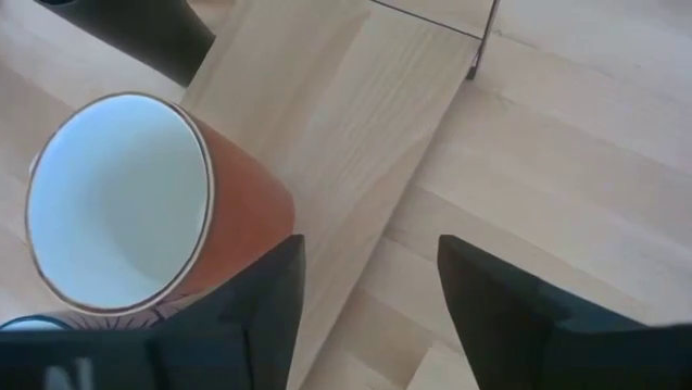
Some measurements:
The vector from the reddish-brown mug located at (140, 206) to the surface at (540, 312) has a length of 6.1 in.
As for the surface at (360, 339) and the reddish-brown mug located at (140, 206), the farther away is the surface at (360, 339).
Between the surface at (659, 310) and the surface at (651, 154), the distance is 4.2 in.
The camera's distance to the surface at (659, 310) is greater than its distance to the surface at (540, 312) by 6.8 in.
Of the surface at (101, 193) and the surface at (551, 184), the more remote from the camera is the surface at (551, 184).
